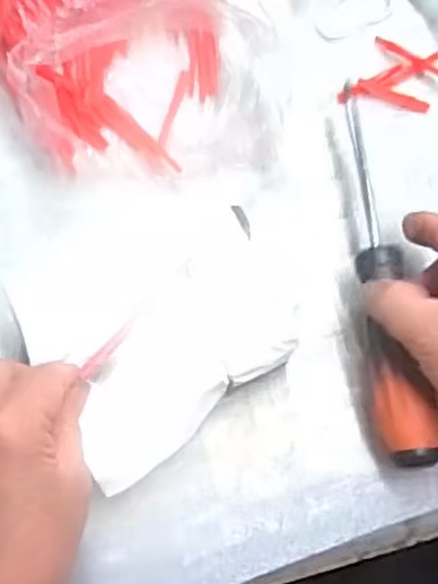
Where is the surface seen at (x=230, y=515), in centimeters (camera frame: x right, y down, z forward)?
(0.5, 10.8, 37.3)

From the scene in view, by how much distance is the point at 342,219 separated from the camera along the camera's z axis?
44.1 cm

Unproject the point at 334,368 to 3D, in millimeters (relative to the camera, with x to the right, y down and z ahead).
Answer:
(60, 40, 409)

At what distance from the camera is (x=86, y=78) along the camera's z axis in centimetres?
45.7

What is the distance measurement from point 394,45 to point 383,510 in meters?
0.275

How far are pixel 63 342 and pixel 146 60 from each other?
0.652 ft

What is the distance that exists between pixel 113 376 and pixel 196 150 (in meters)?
0.154

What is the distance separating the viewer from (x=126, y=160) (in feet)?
1.439

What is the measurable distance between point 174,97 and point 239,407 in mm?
187

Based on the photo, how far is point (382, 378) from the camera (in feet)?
1.222

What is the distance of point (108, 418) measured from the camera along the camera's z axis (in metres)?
0.359

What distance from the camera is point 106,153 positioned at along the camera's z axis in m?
0.438

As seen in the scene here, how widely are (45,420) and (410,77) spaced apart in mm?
308

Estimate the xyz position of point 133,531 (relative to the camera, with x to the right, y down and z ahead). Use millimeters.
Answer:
(-41, 115, 369)

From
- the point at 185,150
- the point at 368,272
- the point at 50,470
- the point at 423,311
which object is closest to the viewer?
the point at 50,470

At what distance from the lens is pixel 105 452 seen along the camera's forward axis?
356 mm

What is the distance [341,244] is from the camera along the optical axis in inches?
17.13

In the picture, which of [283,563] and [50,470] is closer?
[50,470]

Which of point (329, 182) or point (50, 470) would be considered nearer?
point (50, 470)

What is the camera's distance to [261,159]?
0.451m

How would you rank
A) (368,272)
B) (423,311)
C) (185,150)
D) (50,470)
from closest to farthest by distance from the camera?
1. (50,470)
2. (423,311)
3. (368,272)
4. (185,150)

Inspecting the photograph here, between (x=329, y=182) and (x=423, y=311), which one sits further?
(x=329, y=182)

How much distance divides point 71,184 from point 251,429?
0.171 meters
